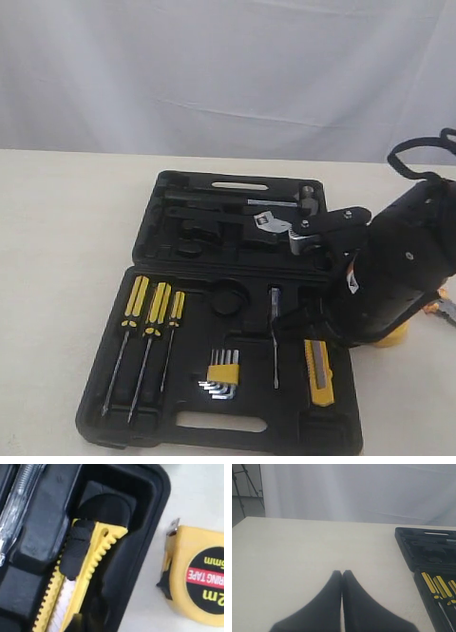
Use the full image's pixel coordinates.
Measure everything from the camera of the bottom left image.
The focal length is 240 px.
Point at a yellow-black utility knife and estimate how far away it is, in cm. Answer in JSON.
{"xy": [79, 564], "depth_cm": 14.4}
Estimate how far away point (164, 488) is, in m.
0.138
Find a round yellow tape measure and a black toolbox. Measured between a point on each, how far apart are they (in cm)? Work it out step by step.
Round yellow tape measure: at (205, 581), depth ≈ 14.7 cm
Black toolbox: at (145, 518), depth ≈ 14.0 cm
Difference in the image plane ≈ 5.3 cm
Depth difference = 14.7 − 14.0 = 0.7 cm
Total distance = √(difference in the image plane² + depth difference²) = √(5.3² + 0.7²) = 5.3 cm
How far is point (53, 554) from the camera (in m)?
0.143
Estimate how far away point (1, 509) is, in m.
0.141
